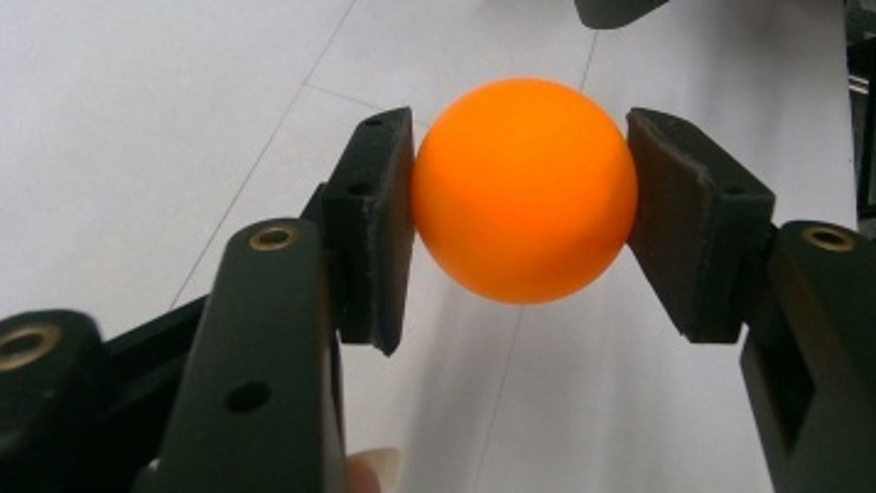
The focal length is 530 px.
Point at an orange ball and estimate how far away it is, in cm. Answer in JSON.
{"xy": [523, 199], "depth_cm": 7.6}
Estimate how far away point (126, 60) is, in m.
0.18
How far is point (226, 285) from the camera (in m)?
0.06
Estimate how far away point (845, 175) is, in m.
0.20
